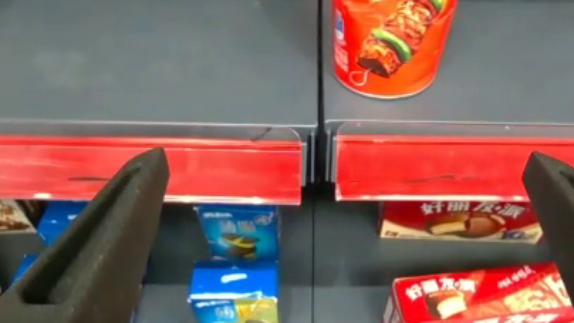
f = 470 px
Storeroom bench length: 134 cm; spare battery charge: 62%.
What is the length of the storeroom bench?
134 cm
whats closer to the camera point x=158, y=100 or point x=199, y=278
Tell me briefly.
Weighing point x=158, y=100 against point x=199, y=278 for camera distance, the nearer is point x=158, y=100.
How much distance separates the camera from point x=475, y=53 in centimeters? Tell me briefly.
The camera sees point x=475, y=53 at a depth of 30.1 cm.
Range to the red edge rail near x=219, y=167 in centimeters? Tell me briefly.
The z-distance from the camera to the red edge rail near x=219, y=167 is 27.4 cm.
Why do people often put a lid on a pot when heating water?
A lid keeps the heat in so the water boils faster.
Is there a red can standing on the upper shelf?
Yes, a red can stands on the upper shelf toward the right.
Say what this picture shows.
It shows dark store-style shelves with red strips along their edges, holding a can and some colorful packaged goods, with dark gripper fingers in the foreground.
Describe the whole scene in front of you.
You are facing dark gray shelving with red strips along the front edge of the upper level. A red can with a picture of skewered food sits on top, while blue packs and red boxes are on the level below. Your dark gripper fingers reach in from the left and right sides.
